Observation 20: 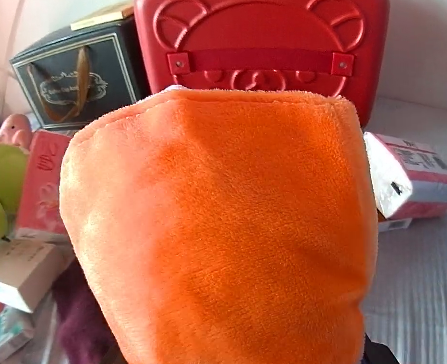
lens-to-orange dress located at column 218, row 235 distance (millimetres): 70
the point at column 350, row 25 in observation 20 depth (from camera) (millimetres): 243
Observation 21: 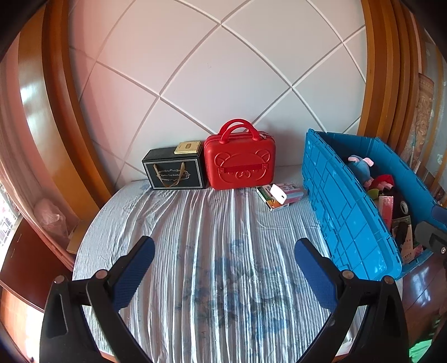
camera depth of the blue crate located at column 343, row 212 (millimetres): 365
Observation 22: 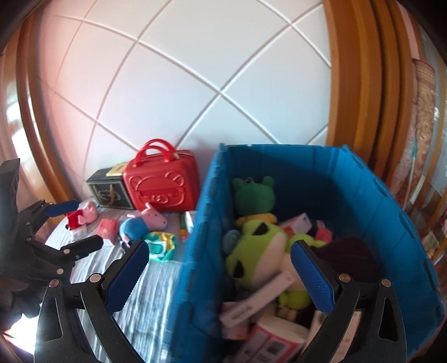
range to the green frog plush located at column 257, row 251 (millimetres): 269
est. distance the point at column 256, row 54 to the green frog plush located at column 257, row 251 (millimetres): 630
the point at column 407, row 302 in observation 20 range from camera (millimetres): 204
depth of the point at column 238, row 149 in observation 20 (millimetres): 74
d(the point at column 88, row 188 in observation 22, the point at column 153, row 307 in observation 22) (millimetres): 856
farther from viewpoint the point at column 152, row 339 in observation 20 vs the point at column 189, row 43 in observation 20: point at column 189, row 43 in observation 20
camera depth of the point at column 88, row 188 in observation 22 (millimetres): 843
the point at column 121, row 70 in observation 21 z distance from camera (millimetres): 519
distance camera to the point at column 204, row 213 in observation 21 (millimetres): 689
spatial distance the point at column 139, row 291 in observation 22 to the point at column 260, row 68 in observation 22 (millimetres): 864
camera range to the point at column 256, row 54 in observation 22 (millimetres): 468
